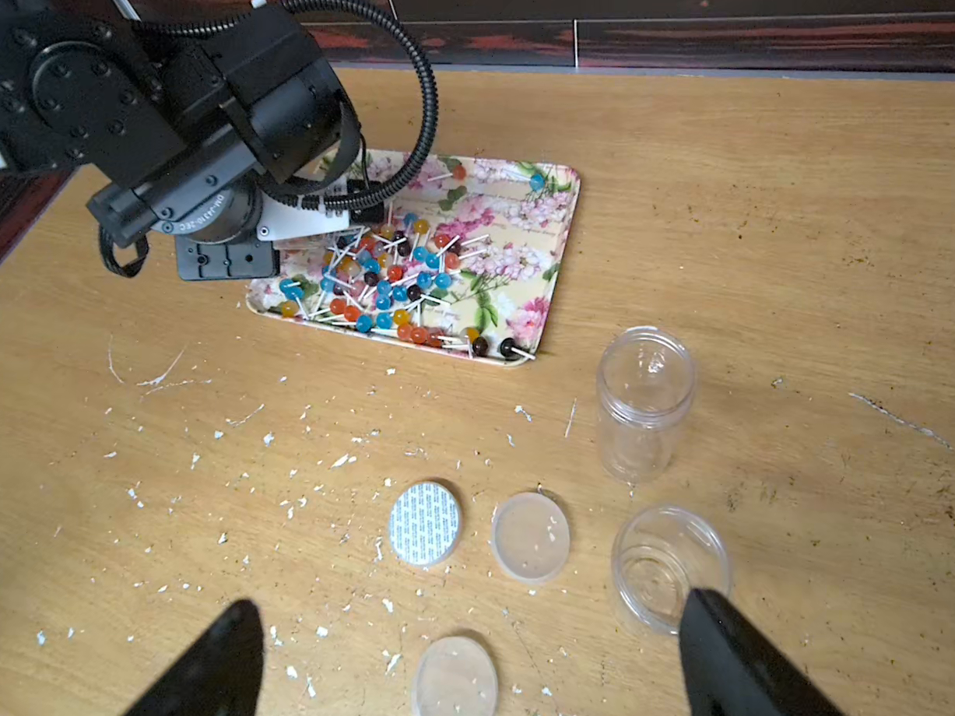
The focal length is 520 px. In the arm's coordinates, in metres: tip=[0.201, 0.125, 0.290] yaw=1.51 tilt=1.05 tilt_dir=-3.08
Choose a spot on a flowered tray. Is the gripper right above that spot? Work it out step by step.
Flowered tray: at (548, 220)
Going straight down, the gripper lands at: (552, 671)
Offset right in the image ~ 0.024 m
Offset up in the image ~ 0.341 m
Image right, in the arm's axes = (cos(yaw), sin(yaw)) = (cos(1.51), sin(1.51)) = (0.061, 0.998)
Image up, in the arm's axes = (-sin(yaw), cos(yaw)) = (-0.998, 0.061)
Move = offset right * image right + offset up * image up = 0.024 * (0.061, 0.998) + 0.341 * (-0.998, 0.061) = (-0.339, 0.045) m
Target = tip + move = (0.201, 0.125) + (-0.339, 0.045) = (-0.138, 0.170) m
Distance to move = sqrt((-0.339)**2 + 0.045**2) = 0.342 m
Lined up (within 0.02 m)? 0.342 >= 0.02, so no
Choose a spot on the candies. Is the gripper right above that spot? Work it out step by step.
Candies: at (394, 276)
Going straight down, the gripper lands at: (552, 671)
Offset right in the image ~ -0.124 m
Offset up in the image ~ 0.298 m
Image right, in the arm's axes = (cos(yaw), sin(yaw)) = (cos(1.51), sin(1.51)) = (0.061, 0.998)
Image up, in the arm's axes = (-sin(yaw), cos(yaw)) = (-0.998, 0.061)
Move = offset right * image right + offset up * image up = -0.124 * (0.061, 0.998) + 0.298 * (-0.998, 0.061) = (-0.305, -0.106) m
Target = tip + move = (0.201, 0.125) + (-0.305, -0.106) = (-0.104, 0.019) m
Distance to move = sqrt((-0.305)**2 + (-0.106)**2) = 0.323 m
Lined up (within 0.02 m)? 0.323 >= 0.02, so no
